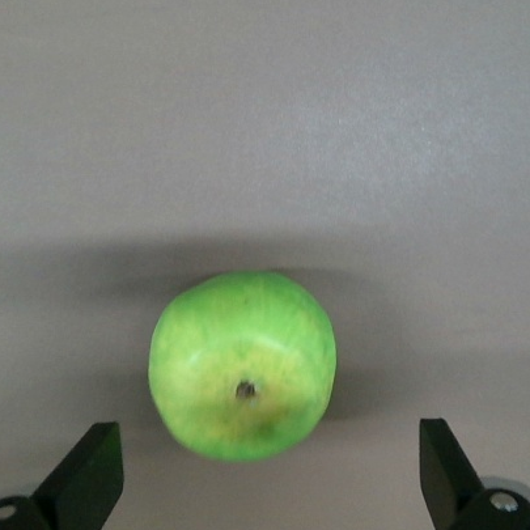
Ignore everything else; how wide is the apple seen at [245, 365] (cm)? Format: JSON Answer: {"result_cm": 7.4}
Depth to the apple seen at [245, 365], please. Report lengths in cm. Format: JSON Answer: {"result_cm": 18.8}
